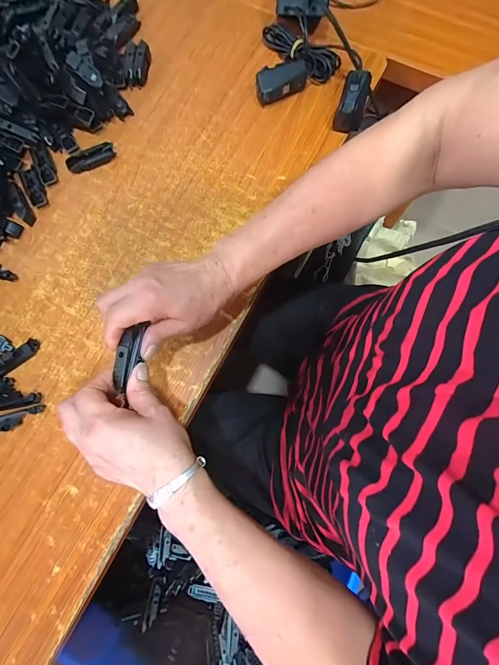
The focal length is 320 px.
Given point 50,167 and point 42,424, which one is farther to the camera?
point 50,167

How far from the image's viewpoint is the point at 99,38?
1.501ft

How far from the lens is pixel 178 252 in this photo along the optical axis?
0.42 metres

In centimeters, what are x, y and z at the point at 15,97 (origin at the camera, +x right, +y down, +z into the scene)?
(-29.5, -29.7, 40.8)

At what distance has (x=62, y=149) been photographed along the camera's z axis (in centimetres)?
44.5

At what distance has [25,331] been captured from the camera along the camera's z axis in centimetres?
39.8

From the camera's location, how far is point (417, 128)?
0.834 feet

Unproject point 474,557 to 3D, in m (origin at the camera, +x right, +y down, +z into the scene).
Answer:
(0.110, 0.110, 0.158)

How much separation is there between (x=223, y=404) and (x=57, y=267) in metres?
0.29

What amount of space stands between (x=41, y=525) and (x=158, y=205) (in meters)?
0.40

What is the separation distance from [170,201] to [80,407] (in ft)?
0.95

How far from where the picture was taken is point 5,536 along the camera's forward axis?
1.128ft

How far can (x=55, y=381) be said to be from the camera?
1.263 feet

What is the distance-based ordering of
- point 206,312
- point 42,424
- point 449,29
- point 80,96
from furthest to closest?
point 449,29
point 80,96
point 42,424
point 206,312

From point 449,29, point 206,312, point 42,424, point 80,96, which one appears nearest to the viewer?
point 206,312

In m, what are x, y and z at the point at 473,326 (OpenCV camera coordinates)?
(0.131, -0.003, 0.189)

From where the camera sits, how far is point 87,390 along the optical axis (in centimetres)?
28.6

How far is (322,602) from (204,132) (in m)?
0.54

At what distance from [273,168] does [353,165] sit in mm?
191

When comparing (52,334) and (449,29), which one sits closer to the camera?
(52,334)

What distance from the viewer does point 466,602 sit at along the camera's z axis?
0.15m

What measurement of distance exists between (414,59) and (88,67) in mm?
456
